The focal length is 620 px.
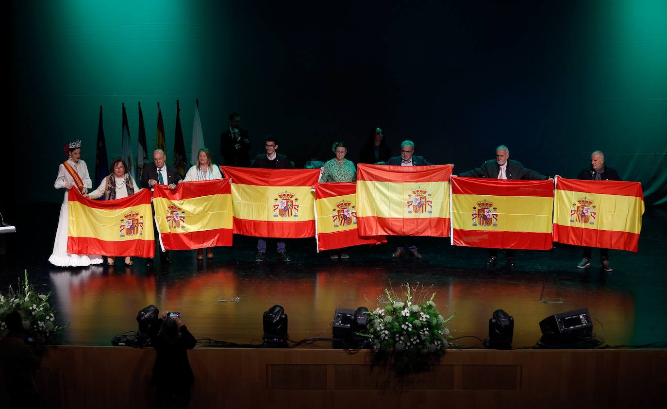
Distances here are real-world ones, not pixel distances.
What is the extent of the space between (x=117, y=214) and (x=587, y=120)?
28.9 feet

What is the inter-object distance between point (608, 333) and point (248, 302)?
3534mm

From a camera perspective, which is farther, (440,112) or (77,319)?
(440,112)

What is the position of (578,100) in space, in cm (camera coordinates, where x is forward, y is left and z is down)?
(1177, -468, -199)

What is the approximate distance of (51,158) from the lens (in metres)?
12.8

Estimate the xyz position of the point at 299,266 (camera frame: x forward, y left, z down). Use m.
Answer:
(7.95, 0.43, 0.80)

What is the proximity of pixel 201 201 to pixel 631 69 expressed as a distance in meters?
8.70

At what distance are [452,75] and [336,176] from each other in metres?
4.49

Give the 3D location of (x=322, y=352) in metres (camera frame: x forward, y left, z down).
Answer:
(5.15, 0.09, 1.23)

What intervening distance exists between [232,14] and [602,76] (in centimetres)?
711

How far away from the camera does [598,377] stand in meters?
5.15

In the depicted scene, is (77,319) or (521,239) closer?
(77,319)

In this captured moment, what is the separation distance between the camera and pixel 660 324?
590 centimetres

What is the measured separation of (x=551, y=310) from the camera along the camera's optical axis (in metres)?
6.26

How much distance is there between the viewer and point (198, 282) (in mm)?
7273

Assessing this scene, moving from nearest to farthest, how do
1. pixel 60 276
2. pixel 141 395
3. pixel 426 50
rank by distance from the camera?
pixel 141 395 < pixel 60 276 < pixel 426 50

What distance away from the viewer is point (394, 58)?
11.5 metres

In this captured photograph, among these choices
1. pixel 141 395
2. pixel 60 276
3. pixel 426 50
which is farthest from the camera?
pixel 426 50

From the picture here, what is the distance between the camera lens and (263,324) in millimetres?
5570

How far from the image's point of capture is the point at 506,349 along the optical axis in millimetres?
5180

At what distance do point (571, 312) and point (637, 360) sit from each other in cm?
63

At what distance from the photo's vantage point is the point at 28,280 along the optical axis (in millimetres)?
7324

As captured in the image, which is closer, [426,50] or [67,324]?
[67,324]
